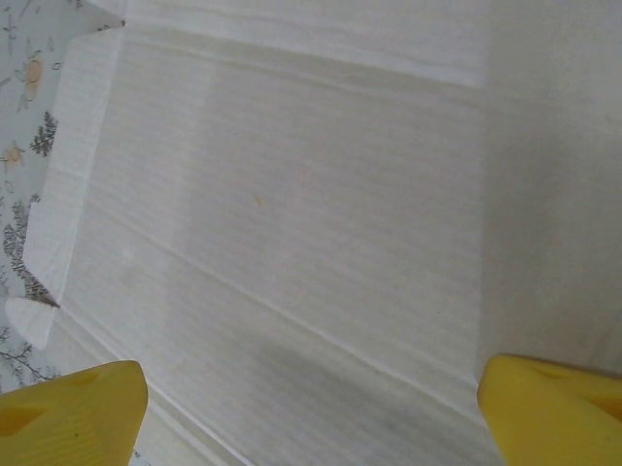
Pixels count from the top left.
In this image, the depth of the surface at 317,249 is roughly 0.115 m.
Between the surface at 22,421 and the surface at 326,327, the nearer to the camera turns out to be the surface at 22,421.
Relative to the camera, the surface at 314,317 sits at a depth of 0.115 m.
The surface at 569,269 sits 0.085 m from the camera.
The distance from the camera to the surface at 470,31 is 0.095 m.
